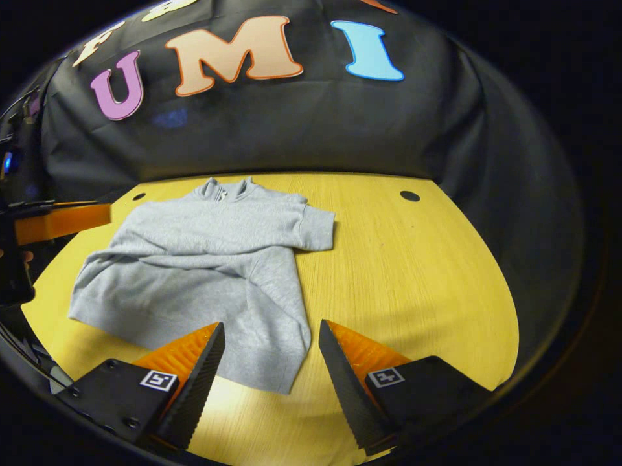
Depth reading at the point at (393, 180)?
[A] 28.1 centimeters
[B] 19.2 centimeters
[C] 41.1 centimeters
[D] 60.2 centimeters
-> [D] 60.2 centimeters
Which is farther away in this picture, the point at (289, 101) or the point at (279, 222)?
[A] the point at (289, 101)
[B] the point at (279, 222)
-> [A] the point at (289, 101)
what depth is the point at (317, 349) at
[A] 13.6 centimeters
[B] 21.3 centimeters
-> [B] 21.3 centimeters
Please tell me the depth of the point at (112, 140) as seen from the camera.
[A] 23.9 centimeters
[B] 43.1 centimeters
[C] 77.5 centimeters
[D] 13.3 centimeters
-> [B] 43.1 centimeters
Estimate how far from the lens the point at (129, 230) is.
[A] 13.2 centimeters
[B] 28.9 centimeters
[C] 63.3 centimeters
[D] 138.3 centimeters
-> [B] 28.9 centimeters
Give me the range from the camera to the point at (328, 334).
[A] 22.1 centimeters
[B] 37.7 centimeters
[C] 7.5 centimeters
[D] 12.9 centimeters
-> [D] 12.9 centimeters
